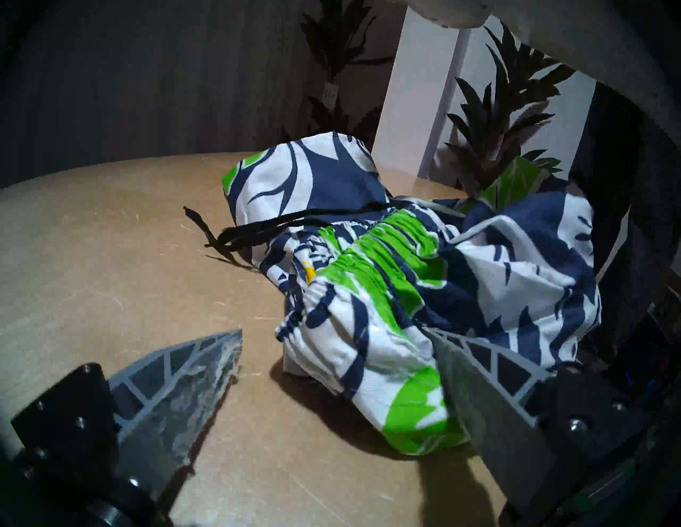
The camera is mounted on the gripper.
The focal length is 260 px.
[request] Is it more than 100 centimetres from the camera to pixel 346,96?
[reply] yes
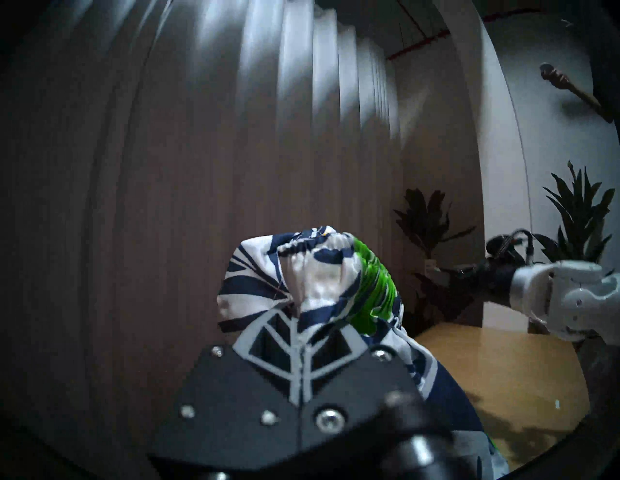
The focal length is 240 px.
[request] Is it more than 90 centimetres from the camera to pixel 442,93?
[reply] yes
